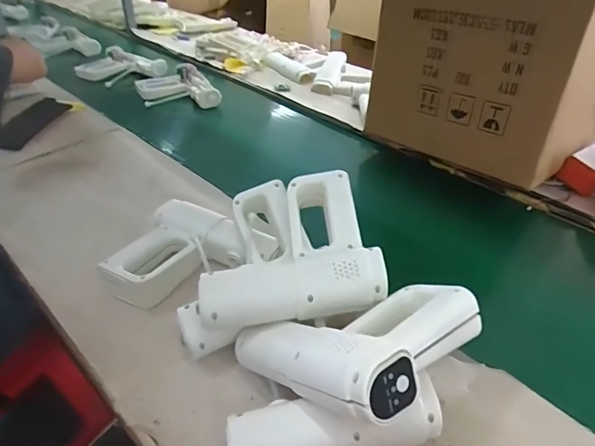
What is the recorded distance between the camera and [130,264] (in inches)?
25.08

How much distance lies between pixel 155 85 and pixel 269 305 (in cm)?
107.1

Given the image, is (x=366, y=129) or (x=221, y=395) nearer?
(x=221, y=395)

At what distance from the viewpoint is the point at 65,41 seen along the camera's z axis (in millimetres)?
2131

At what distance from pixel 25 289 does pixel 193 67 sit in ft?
2.85

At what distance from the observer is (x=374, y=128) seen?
3.238 feet

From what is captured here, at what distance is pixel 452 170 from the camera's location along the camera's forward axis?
95.3cm

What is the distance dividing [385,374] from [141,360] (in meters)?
0.31

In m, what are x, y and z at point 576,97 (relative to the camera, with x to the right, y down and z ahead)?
(0.462, -0.208, 0.744)

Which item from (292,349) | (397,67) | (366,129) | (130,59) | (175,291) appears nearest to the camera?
(292,349)

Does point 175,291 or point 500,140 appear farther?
point 500,140

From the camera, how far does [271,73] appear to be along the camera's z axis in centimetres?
149.9

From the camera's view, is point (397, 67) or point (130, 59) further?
point (130, 59)

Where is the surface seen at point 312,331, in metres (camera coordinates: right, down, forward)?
(0.015, 0.112, 0.461)

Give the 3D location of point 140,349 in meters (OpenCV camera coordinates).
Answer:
(-0.193, 0.155, 0.548)

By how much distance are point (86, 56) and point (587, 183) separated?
1.85 metres

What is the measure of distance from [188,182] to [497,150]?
61.0cm

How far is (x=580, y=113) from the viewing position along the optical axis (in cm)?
80.6

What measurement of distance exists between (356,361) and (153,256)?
0.39m

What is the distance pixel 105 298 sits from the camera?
59.8cm

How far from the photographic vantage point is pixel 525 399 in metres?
0.50

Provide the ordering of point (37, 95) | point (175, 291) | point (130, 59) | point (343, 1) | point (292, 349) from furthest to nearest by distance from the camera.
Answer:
point (343, 1) → point (130, 59) → point (37, 95) → point (175, 291) → point (292, 349)

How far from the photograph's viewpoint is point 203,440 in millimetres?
473
